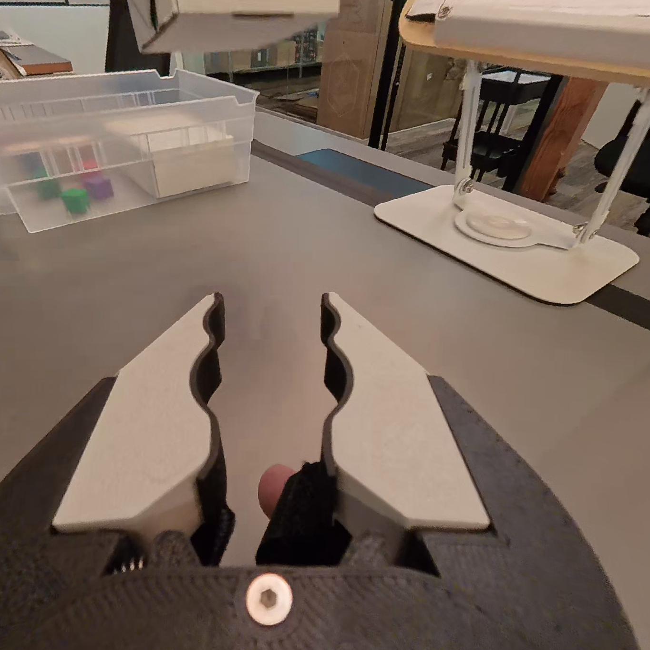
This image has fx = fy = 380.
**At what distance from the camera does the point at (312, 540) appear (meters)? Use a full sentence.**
Looking through the camera, the point at (312, 540) is about 0.165 meters away.

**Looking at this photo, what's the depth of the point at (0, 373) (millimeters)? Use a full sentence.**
From the viewpoint of this photo, the point at (0, 373) is 221 millimeters away.

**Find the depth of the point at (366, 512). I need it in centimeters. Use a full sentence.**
Measured from the camera, the point at (366, 512) is 6.9 centimeters away.

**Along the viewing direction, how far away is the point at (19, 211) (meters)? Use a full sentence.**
Along the camera's viewing axis, the point at (19, 211) is 0.336 meters out.

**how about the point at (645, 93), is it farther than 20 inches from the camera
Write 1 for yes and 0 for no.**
0

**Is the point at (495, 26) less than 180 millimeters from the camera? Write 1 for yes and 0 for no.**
0

